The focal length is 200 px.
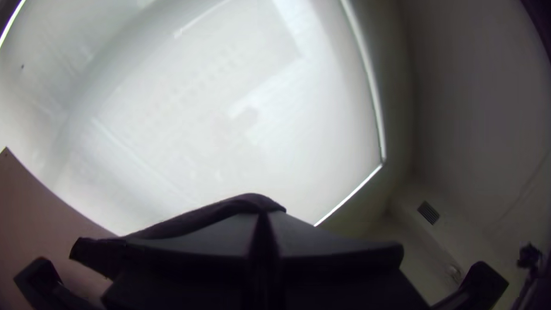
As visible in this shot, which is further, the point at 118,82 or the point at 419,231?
the point at 419,231

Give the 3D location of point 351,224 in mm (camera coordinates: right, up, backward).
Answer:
(651, -583, -1555)

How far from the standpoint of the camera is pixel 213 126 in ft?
2.197

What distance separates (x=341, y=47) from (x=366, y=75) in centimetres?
22.1

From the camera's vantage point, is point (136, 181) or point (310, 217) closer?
point (136, 181)

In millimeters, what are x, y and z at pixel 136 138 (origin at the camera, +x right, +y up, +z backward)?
(-451, 58, -547)

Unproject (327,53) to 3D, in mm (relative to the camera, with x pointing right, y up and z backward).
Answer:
(211, 406, -717)

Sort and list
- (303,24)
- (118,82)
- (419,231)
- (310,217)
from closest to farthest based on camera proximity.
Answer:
(118,82) → (303,24) → (310,217) → (419,231)

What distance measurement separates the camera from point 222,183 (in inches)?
31.67

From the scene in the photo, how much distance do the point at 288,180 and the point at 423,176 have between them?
1409 millimetres

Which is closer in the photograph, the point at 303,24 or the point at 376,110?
the point at 303,24

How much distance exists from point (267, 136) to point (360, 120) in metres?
0.522

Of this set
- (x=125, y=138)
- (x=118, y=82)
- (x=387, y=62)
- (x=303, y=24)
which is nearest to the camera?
(x=118, y=82)

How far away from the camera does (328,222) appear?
4.388ft

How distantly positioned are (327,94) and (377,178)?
87.1 cm

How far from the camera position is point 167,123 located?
585 millimetres

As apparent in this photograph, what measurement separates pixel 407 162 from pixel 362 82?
106.5cm

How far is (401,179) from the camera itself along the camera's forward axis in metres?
1.613

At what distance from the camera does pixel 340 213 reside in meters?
1.343

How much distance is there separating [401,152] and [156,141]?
1.595 m

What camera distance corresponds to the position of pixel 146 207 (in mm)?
671

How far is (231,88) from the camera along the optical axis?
636 mm

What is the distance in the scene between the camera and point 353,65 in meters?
0.797
